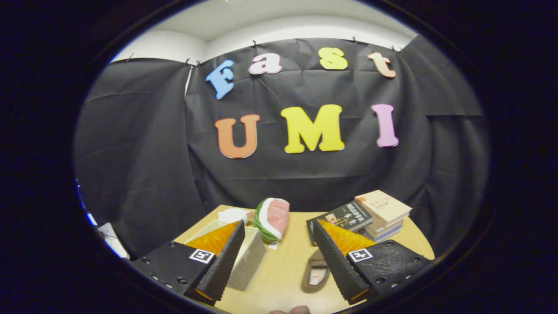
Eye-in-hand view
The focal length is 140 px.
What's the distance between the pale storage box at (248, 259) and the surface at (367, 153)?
82.8 cm.
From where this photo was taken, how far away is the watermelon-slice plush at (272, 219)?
52.9 cm.
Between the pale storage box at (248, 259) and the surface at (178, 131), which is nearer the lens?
The pale storage box at (248, 259).
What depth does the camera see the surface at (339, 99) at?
71.2 cm.
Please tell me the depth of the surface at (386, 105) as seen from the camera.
63.9 cm.
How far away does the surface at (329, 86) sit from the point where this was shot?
70.9 cm.
